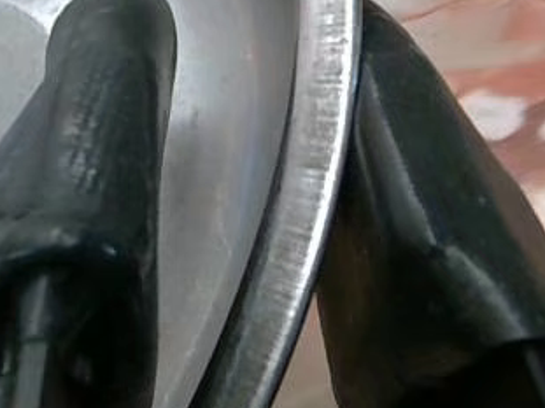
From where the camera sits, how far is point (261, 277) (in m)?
0.064

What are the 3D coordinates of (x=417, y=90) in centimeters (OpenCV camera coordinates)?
(1.4, -1.1, 7.0)

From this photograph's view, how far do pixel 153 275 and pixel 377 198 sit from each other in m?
0.021

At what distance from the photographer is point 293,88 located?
0.070 m

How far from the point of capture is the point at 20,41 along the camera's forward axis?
0.138 meters

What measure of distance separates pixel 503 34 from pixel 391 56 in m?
0.215

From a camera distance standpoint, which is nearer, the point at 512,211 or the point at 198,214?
the point at 512,211

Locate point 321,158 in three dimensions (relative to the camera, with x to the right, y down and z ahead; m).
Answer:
(0.004, -0.004, 0.066)

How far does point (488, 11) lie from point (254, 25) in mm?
203

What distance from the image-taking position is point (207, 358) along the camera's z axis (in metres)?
0.067

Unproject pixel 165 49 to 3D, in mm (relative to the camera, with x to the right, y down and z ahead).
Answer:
(-12, -18, 79)

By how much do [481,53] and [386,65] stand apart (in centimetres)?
21.0

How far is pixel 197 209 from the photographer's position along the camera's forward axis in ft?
0.344

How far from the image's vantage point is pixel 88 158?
6.0cm

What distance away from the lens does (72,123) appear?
0.062 metres

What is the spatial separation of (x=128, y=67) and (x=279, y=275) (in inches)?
1.02

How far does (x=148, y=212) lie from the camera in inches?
2.39

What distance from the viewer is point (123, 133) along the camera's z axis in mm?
63

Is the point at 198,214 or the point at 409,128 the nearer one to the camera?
the point at 409,128
